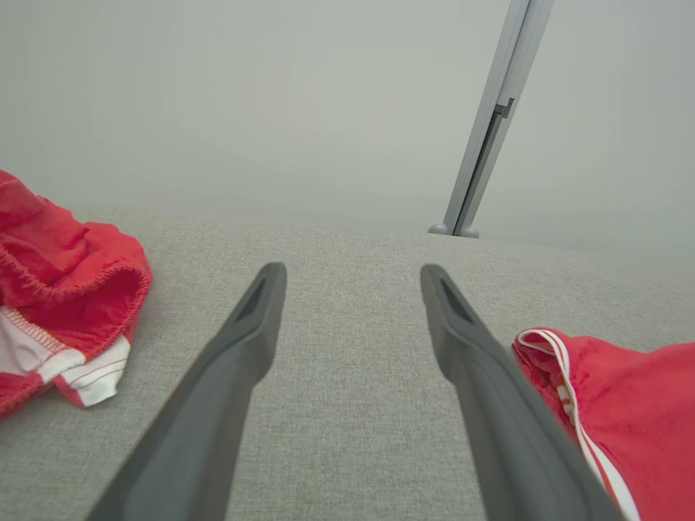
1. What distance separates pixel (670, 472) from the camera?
0.175 m
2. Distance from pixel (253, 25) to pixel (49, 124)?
0.411 m
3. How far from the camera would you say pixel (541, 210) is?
0.719 m
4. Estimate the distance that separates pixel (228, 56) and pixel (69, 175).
0.393 m
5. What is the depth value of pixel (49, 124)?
0.625 m
